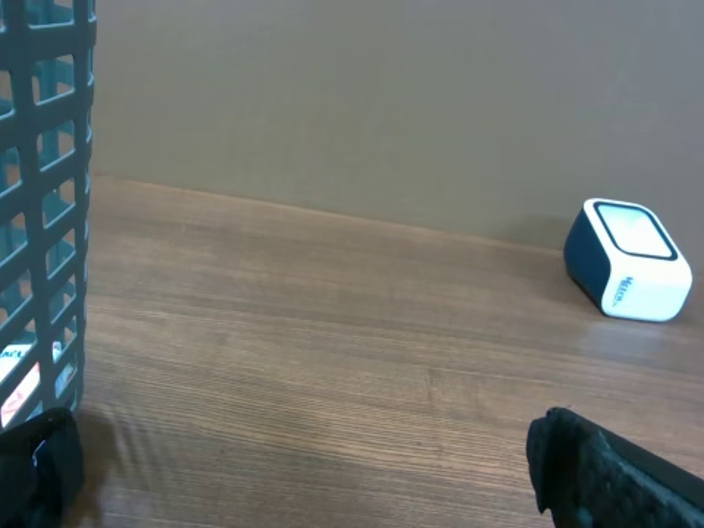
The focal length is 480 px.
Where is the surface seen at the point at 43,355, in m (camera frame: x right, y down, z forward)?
(-0.145, 0.043, 0.211)

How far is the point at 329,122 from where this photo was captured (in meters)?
0.572

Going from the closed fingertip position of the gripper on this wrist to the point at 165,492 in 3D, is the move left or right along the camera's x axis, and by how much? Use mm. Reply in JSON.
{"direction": "left", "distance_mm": 95}

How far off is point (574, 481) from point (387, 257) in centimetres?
46.2

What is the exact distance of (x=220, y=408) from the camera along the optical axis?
31.3cm

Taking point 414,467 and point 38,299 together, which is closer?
point 38,299

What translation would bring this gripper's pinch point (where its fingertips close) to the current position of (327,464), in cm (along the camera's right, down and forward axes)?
(-0.6, 9.0, 19.8)

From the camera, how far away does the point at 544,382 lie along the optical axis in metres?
0.405

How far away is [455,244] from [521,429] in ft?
0.959

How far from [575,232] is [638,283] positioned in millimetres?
97

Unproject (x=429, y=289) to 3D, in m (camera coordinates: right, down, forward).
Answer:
(0.078, 0.027, 0.501)

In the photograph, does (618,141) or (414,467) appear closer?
(414,467)

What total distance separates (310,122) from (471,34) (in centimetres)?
20.1

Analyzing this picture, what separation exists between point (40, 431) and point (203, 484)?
21.2 centimetres

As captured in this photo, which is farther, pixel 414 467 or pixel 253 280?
pixel 253 280

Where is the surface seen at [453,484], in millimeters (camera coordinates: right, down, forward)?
(63, 137, 300)

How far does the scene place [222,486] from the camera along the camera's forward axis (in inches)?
10.44

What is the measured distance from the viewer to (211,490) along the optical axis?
26.1 centimetres

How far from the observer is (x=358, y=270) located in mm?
508

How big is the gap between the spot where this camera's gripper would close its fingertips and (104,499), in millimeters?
215

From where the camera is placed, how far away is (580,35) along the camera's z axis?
521 mm

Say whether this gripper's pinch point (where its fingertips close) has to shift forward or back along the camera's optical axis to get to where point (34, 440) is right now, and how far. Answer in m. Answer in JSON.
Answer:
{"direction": "back", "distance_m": 0.020}

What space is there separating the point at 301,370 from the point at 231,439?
8.2 cm

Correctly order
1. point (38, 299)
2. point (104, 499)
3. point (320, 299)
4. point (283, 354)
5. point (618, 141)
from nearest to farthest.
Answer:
point (38, 299), point (104, 499), point (283, 354), point (320, 299), point (618, 141)

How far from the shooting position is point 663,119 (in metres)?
0.565

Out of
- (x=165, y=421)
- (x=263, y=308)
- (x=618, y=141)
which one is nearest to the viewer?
(x=165, y=421)

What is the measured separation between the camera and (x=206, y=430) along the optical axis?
11.63 inches
